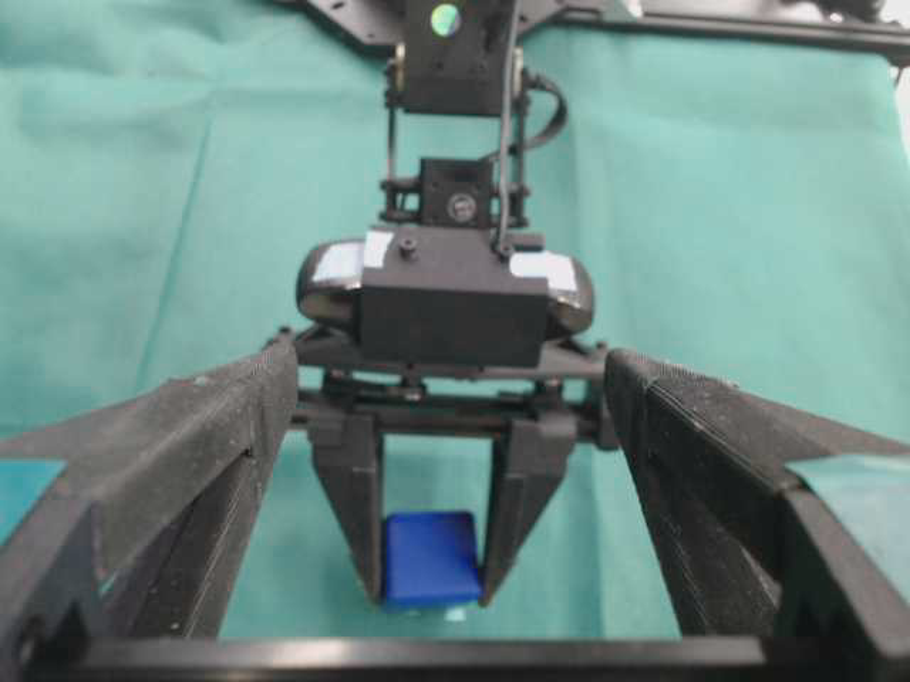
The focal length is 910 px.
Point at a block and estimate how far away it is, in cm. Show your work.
Position in the image: (430, 559)
Opposite edges: (429, 511), (431, 608)
Size in pixels = √((431 - 429)² + (608 - 511)²) = 97 px
True size ≈ 4.2 cm
Distance from the camera = focal length · true size / size in pixels = 910 · 4.2 / 97 = 39.4 cm
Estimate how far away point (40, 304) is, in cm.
50.6
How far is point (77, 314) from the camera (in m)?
0.503
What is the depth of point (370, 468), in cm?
33.2
